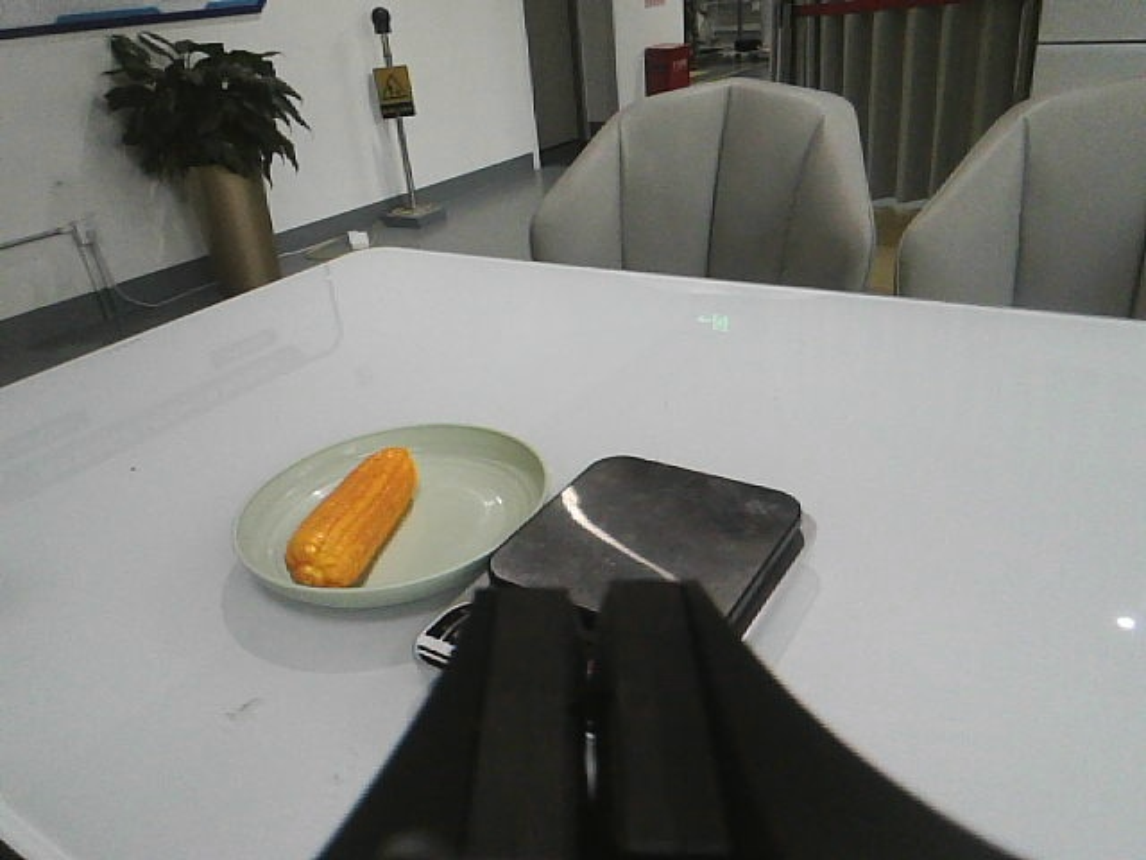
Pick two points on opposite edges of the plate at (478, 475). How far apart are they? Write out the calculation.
Real span ≈ 19.2 cm
Opposite edges: (236, 551), (545, 482)
Span in the image = √((545 − 236)² + (551 − 482)²) = 317 px
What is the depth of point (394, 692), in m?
0.45
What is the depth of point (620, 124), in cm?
127.6
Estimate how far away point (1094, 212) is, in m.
1.01
